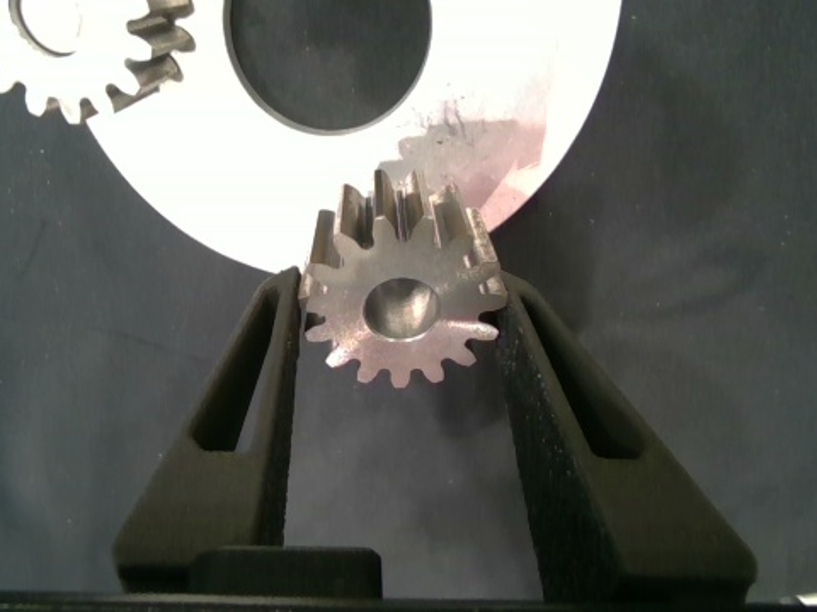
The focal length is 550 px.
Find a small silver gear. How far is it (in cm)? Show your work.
Pixel: (429, 255)
Edge pixels: (310, 258), (503, 306)
Size in the image = √((503 − 310)² + (306 − 258)²) = 199 px
Actual size ≈ 3.9 cm
Depth = focal length × actual size / size in the image = 550 × 3.9 / 199 = 10.8 cm
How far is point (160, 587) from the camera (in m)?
0.064
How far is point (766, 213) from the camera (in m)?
0.159
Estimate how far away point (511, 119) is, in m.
0.142
